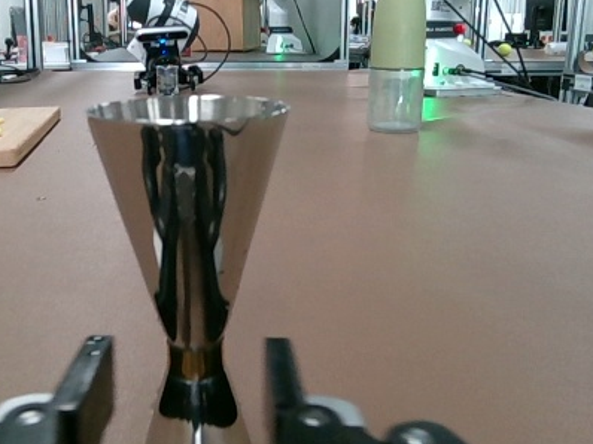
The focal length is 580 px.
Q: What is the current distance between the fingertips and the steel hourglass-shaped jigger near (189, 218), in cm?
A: Approximately 6.1 cm.
